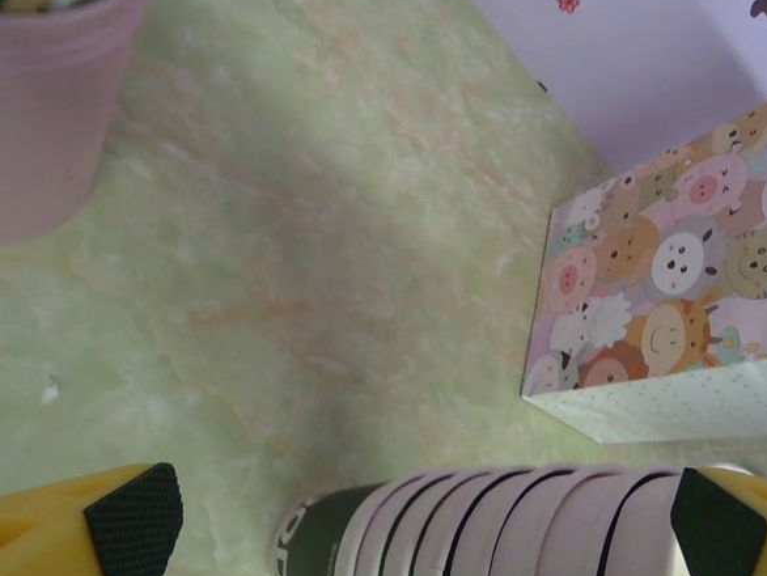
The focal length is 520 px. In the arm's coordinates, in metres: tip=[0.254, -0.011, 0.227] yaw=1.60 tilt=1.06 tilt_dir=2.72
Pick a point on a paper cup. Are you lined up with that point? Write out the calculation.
Paper cup: at (437, 543)
Spot straight below the gripper: (157, 483)
Offset right in the image ~ 0.054 m
Offset up in the image ~ -0.019 m
Image right, in the arm's axes = (cos(yaw), sin(yaw)) = (cos(1.60), sin(1.60)) = (-0.029, 1.000)
Image up, in the arm's axes = (-sin(yaw), cos(yaw)) = (-1.000, -0.029)
Move = offset right * image right + offset up * image up = 0.054 * (-0.029, 1.000) + (-0.019) * (-1.000, -0.029) = (0.017, 0.055) m
Target = tip + move = (0.254, -0.011) + (0.017, 0.055) = (0.271, 0.044) m
Distance to move = sqrt(0.017**2 + 0.055**2) = 0.058 m
Lined up (within 0.02 m)? 0.058 >= 0.02, so no
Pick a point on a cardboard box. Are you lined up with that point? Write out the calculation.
Cardboard box: at (687, 308)
Spot straight below the gripper: (157, 483)
Offset right in the image ~ 0.277 m
Offset up in the image ~ 0.120 m
Image right, in the arm's axes = (cos(yaw), sin(yaw)) = (cos(1.60), sin(1.60)) = (-0.029, 1.000)
Image up, in the arm's axes = (-sin(yaw), cos(yaw)) = (-1.000, -0.029)
Move = offset right * image right + offset up * image up = 0.277 * (-0.029, 1.000) + 0.120 * (-1.000, -0.029) = (-0.128, 0.274) m
Target = tip + move = (0.254, -0.011) + (-0.128, 0.274) = (0.126, 0.263) m
Distance to move = sqrt((-0.128)**2 + 0.274**2) = 0.302 m
Lined up (within 0.02 m)? 0.302 >= 0.02, so no
